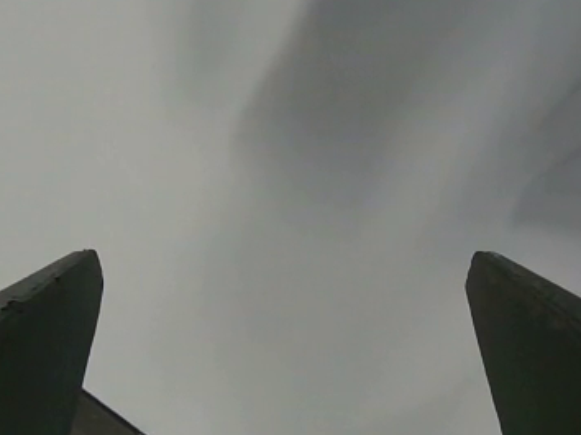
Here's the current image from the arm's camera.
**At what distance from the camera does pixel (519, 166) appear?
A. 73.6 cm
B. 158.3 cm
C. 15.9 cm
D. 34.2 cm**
C

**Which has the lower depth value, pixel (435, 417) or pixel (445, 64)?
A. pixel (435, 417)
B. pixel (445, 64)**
B

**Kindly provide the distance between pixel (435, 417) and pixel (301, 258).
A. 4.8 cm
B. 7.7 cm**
B

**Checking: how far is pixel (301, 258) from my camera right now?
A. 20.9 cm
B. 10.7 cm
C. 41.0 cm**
A

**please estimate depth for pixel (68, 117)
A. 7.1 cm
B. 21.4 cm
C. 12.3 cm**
B

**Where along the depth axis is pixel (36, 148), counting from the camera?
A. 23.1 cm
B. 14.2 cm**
A

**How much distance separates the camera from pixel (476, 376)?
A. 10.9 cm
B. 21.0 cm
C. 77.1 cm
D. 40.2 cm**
B

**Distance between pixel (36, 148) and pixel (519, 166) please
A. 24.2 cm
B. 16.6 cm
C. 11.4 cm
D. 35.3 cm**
B

